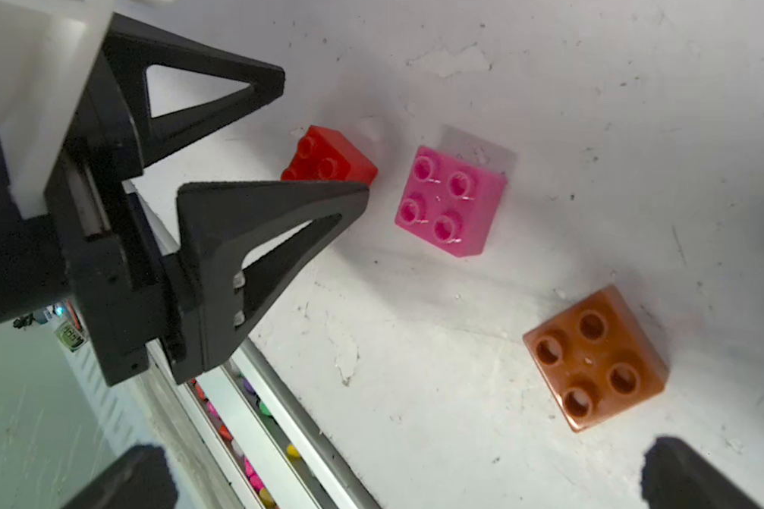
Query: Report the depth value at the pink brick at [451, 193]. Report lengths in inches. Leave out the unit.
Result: 7.3
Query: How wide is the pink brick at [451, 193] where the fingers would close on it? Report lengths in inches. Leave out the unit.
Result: 1.4
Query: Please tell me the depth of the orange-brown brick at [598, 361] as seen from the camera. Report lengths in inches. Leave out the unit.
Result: 6.3
